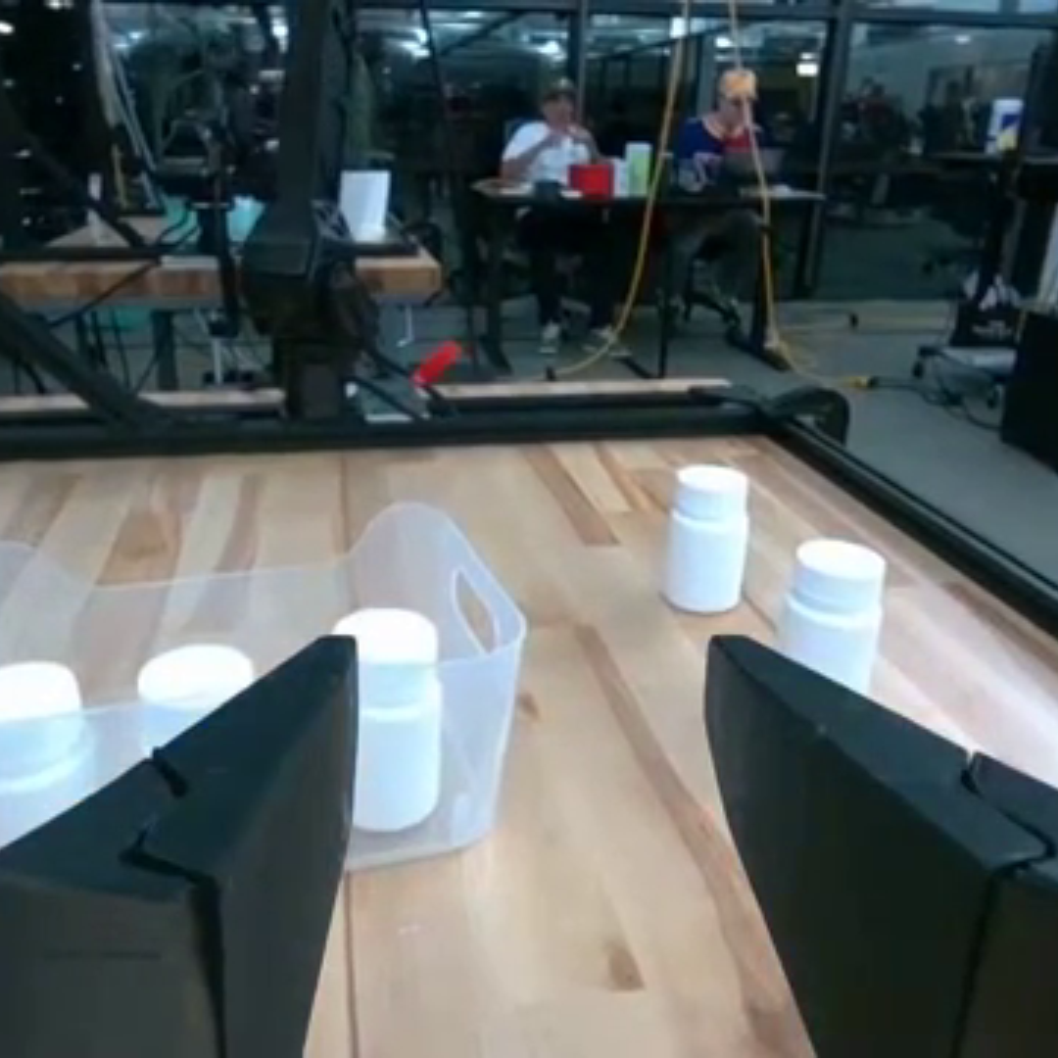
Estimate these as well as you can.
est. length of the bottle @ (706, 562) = 0.079 metres.
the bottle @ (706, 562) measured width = 0.040 metres.
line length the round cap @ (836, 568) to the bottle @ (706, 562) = 0.107 metres.
